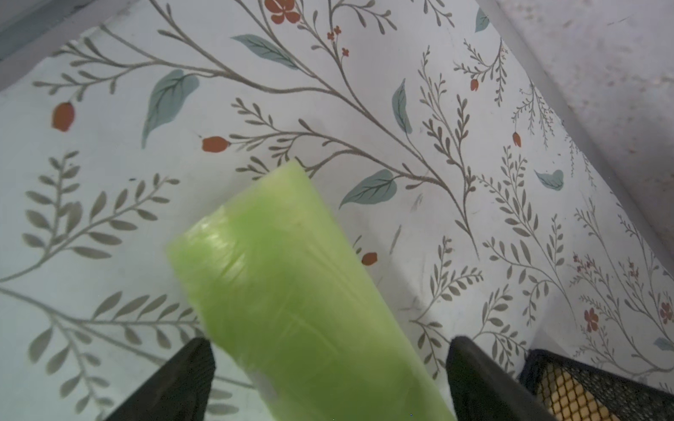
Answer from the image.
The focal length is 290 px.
is the floral mat located at (257,70) closer than 230 millimeters to the camera
Yes or no?
=> yes
Give the depth of the spot at (220,199) relative to the camera. Give it in millimeters. No need to be exact. Use a full sentence.
=> In camera coordinates, the spot at (220,199) has a depth of 116 millimeters.
What's the length of the vector from the spot at (533,311) to the floral mat located at (257,70) (millimeters)? No need to be exact. Use a full sentence.
=> Between the spot at (533,311) and the floral mat located at (257,70), the distance is 194 millimeters.
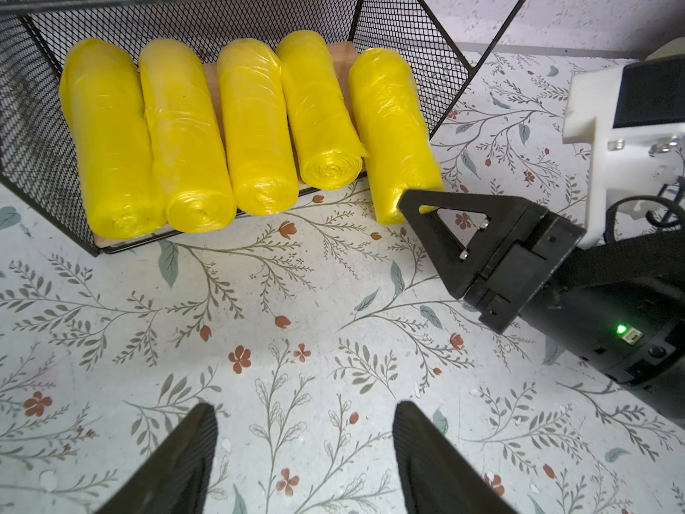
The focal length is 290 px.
is the floral mat located at (231,334) closer than 80 millimeters to the camera
Yes or no?
=> no
Give the depth of the spot at (45,294) relative to the camera. Give it in millimeters. No need to be exact. Use a full sentence.
=> In camera coordinates, the spot at (45,294) has a depth of 181 millimeters.
What's the length of the vector from the floral mat located at (231,334) to the spot at (552,238) (millimeters)? No need to be exact. Use a full sentence.
=> Between the floral mat located at (231,334) and the spot at (552,238), the distance is 201 millimeters.
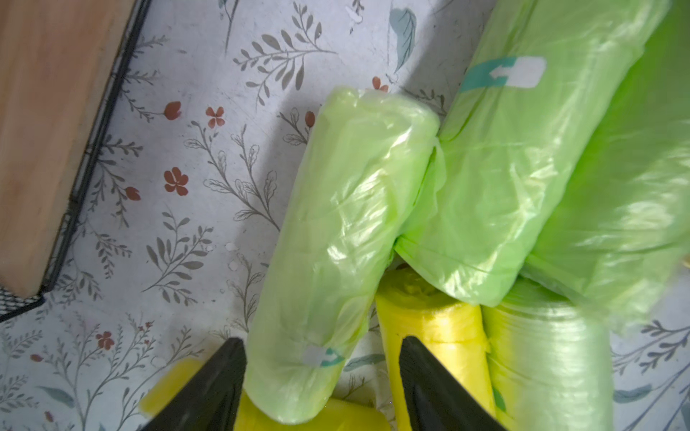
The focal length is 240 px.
is the light green roll located at (336,223) closer than 230 millimeters to the camera
Yes or no?
=> yes
Give the depth of the spot at (339,147) relative to the camera. Give it in millimeters. No need to be exact. Use a full sentence.
=> In camera coordinates, the spot at (339,147) has a depth of 92 millimeters.
What's the length of the vector from the light green roll located at (336,223) to the spot at (339,147) (millimeters)? No need to be exact. Use a full sentence.
=> Between the light green roll located at (336,223) and the spot at (339,147), the distance is 28 millimeters.
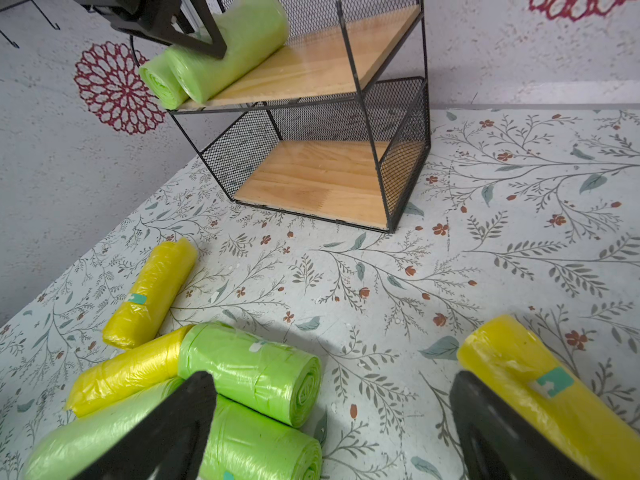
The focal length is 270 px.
is the spot at (353,161) closer than 900 millimeters to the camera
Yes or no?
=> yes
Give the depth of the spot at (203,47) relative to the camera. Give it in millimeters. No need to be exact. Use a full sentence.
=> In camera coordinates, the spot at (203,47) has a depth of 286 millimeters.
What's the length of the vector from the yellow roll located at (533,374) to the green rolls located at (259,370) (millimeters)? No need to be exact. Use a full sentence.
=> Between the yellow roll located at (533,374) and the green rolls located at (259,370), the distance is 192 millimeters.
